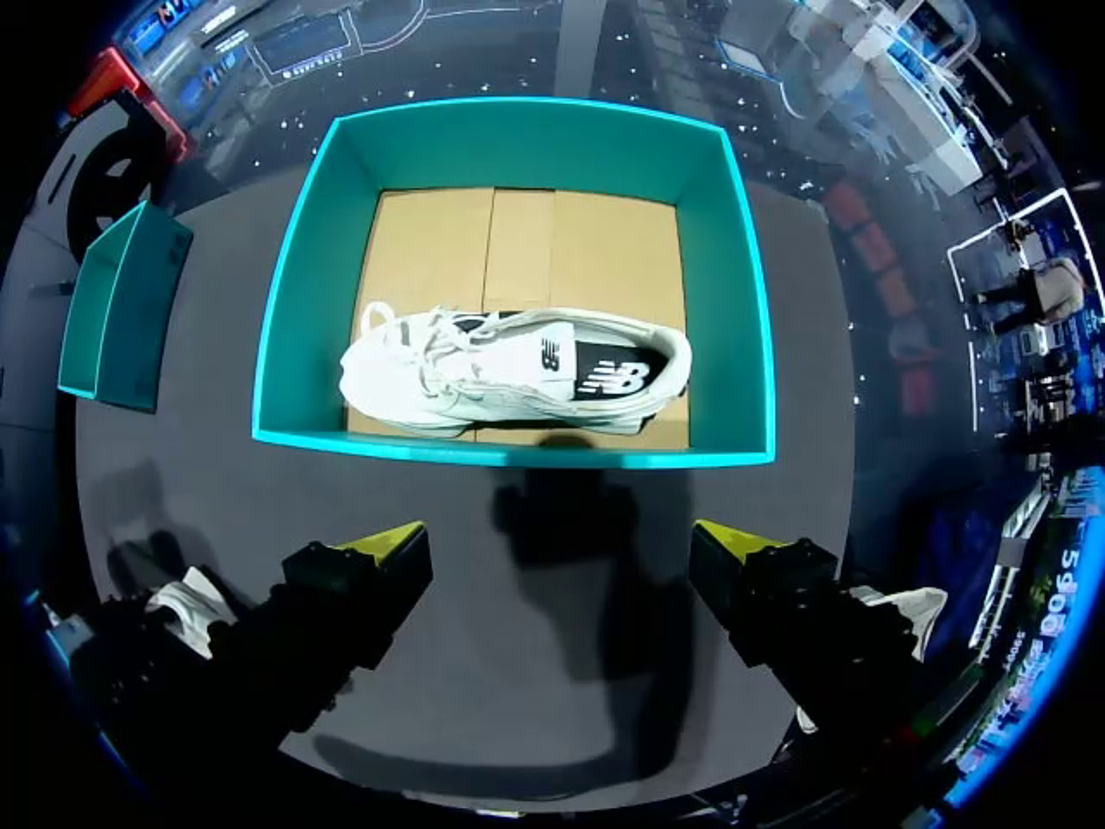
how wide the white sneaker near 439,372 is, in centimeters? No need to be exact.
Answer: 8 cm
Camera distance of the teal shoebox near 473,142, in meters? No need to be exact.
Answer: It's about 0.29 m away.
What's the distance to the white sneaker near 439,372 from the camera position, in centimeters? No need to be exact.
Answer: Estimated at 26 cm.
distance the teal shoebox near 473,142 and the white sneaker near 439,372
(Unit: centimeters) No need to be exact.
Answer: They're about 23 cm apart.
